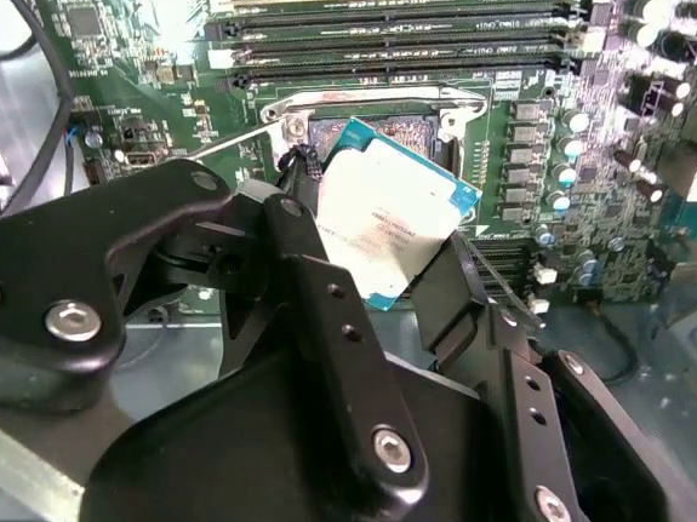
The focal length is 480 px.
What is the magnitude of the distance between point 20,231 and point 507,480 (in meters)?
0.080

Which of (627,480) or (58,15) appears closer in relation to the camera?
(627,480)

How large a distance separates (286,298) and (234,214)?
1.20 inches

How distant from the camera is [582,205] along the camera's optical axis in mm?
246

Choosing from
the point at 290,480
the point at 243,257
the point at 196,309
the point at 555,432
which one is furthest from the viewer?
the point at 196,309

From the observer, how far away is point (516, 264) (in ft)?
0.862

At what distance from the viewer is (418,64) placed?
20.6cm

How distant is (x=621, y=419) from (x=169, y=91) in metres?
0.211

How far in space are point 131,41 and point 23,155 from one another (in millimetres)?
97

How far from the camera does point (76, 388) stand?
0.058 m

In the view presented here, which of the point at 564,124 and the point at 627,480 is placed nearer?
the point at 627,480

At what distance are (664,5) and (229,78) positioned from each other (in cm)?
17.8

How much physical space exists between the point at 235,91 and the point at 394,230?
117 mm

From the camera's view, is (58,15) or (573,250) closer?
(58,15)

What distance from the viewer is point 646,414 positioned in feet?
0.721

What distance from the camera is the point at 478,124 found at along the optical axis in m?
0.223

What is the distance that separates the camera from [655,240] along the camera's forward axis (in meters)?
0.254

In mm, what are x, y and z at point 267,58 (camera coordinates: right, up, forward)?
(-35, 87, 204)

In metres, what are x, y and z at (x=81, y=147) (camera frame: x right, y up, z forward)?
(-0.131, 0.056, 0.231)

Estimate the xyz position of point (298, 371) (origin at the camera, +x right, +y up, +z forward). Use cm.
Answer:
(-0.8, -1.8, 7.7)

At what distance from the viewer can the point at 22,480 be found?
5.7cm

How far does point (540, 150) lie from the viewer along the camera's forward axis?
22.9 centimetres

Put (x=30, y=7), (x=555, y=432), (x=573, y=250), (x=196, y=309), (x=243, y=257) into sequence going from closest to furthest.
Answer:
(x=555, y=432) → (x=243, y=257) → (x=30, y=7) → (x=573, y=250) → (x=196, y=309)
